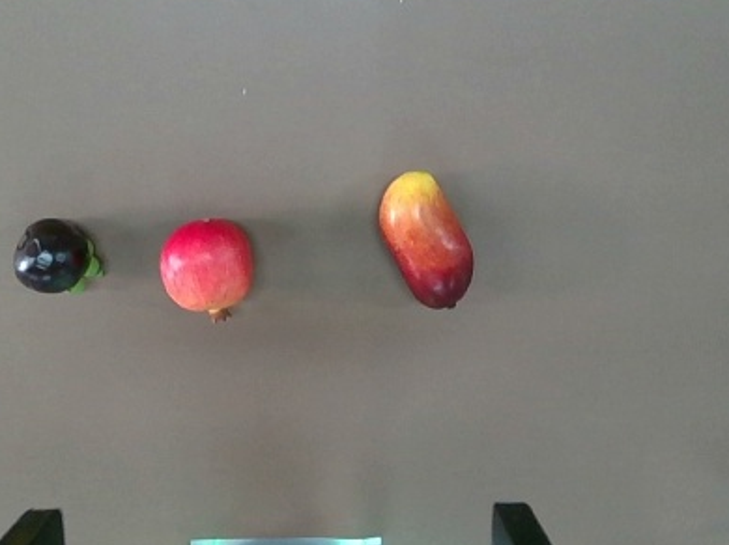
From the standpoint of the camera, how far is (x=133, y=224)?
61.9 centimetres

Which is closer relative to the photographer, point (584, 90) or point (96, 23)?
point (96, 23)

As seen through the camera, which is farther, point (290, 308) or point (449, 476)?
point (449, 476)

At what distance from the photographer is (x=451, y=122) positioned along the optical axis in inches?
24.09

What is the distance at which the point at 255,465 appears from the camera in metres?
0.71

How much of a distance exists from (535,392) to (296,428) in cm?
23.0

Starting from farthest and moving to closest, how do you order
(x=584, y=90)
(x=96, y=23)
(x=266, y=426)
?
1. (x=266, y=426)
2. (x=584, y=90)
3. (x=96, y=23)

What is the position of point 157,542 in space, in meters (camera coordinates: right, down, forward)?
(-0.209, 0.272, 0.727)

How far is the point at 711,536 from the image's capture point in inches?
30.34

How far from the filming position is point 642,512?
755mm

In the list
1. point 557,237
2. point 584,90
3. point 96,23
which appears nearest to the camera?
point 96,23

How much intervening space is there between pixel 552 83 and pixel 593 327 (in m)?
0.23

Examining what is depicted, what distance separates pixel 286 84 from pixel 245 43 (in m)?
0.05

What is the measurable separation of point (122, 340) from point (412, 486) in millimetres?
315

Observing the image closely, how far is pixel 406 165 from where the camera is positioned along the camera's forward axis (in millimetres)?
621

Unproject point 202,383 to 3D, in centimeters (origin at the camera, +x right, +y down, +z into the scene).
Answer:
(-15.1, 10.4, 67.3)

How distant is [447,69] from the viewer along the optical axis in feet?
1.96

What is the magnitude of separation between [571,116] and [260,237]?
0.28 metres

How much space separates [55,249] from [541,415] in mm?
466

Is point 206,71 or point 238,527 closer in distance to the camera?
point 206,71

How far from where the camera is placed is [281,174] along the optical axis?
0.62m

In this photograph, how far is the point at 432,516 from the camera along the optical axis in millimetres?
739

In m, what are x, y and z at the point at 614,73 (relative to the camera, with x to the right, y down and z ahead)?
(0.207, -0.166, 0.606)
